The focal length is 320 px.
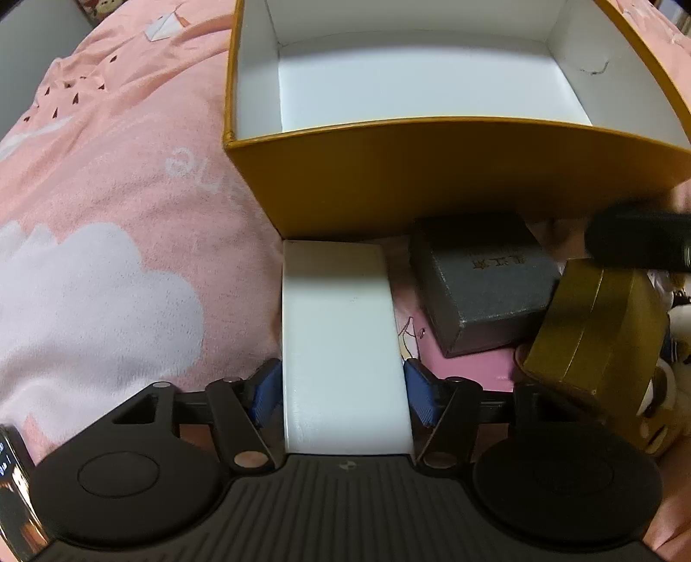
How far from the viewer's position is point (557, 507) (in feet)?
0.127

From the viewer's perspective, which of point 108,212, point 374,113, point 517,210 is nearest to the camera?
point 108,212

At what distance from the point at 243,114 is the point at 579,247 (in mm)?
230

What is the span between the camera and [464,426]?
2.86 inches

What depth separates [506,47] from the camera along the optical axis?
0.760 ft

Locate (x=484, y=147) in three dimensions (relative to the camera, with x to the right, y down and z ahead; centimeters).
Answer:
(5.7, -5.9, 11.6)

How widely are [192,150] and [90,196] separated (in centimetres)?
5.9

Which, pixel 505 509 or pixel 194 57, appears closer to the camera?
pixel 505 509

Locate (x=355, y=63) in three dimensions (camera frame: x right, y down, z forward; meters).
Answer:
(0.007, -0.197, 0.231)

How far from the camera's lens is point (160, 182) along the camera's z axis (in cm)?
12.9

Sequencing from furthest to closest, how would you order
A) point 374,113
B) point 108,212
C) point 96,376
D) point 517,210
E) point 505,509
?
1. point 374,113
2. point 517,210
3. point 108,212
4. point 96,376
5. point 505,509

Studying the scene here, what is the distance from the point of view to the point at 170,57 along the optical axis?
0.667 feet

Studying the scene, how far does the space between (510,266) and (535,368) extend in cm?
5.4

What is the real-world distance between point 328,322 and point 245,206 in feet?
0.247

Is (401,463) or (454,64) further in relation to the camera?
(454,64)

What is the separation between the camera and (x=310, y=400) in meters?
0.128

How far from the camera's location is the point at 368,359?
13.7 centimetres

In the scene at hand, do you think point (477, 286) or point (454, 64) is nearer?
point (477, 286)

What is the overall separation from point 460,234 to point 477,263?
0.067 ft

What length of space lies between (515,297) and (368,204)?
0.086 metres

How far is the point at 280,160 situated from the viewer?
0.366 feet

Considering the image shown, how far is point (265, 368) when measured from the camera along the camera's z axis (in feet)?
0.404

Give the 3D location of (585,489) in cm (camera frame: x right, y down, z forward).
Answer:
(4.6, 3.9, 4.0)
